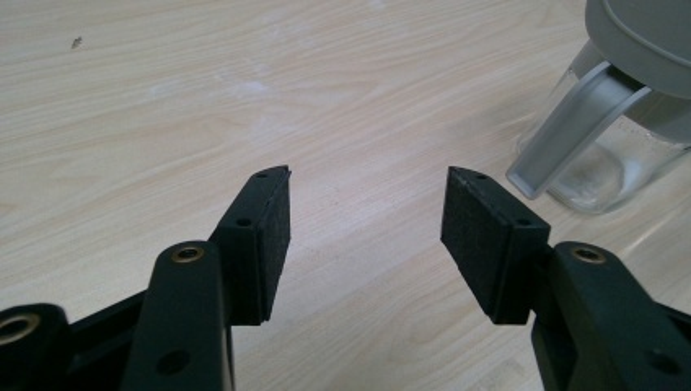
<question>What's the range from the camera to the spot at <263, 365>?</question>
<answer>About 157 mm.</answer>
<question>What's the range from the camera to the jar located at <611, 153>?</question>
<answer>About 184 mm.</answer>
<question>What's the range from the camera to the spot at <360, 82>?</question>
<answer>About 276 mm.</answer>
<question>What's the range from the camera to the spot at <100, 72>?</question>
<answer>About 257 mm.</answer>
